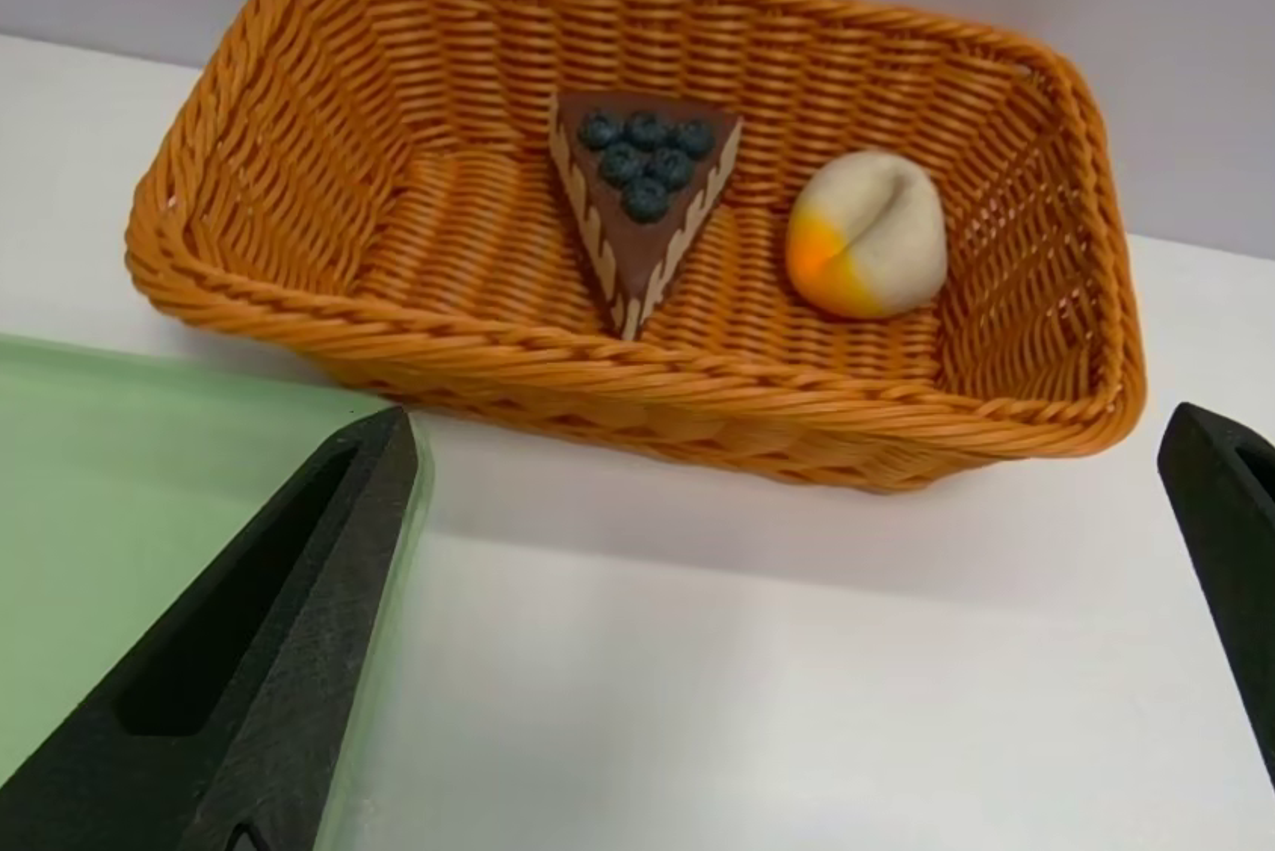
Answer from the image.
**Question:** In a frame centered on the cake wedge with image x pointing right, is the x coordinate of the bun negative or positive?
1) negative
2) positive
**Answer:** 2) positive

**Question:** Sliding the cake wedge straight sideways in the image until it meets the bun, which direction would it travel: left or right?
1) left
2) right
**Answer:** 2) right

